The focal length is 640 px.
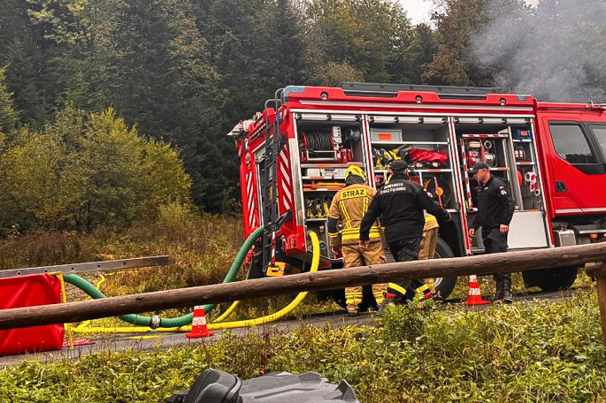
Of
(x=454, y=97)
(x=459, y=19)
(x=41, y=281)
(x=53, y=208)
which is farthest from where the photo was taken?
(x=459, y=19)

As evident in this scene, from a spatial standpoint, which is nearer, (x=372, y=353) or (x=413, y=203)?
(x=372, y=353)

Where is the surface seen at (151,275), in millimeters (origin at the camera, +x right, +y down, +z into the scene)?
(-2872, 1407, 12231)

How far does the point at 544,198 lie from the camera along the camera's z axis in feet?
31.4

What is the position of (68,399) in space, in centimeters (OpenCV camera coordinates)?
(-144, 123, 397)

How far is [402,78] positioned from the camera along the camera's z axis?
45.1 meters

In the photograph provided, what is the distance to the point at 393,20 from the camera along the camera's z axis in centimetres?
5187

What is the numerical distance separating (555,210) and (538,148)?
1004 mm

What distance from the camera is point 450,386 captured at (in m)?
4.22

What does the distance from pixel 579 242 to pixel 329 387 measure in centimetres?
878

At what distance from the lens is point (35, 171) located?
80.7 ft

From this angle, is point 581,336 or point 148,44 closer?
point 581,336

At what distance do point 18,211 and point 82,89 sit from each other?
14588 mm

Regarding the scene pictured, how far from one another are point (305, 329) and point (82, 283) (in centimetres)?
318

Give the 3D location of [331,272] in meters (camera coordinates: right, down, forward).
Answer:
(0.18, 0.45, 4.03)

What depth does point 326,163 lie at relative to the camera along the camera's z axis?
28.3 feet

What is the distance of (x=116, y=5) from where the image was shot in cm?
3737

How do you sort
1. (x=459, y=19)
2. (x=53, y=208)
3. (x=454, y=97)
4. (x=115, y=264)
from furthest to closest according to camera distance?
(x=459, y=19), (x=53, y=208), (x=454, y=97), (x=115, y=264)

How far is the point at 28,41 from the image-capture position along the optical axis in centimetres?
4316

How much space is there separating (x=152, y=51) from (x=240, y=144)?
24088 millimetres

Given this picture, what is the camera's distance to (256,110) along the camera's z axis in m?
33.4

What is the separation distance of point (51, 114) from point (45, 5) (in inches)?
505

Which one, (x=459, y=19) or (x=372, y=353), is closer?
(x=372, y=353)
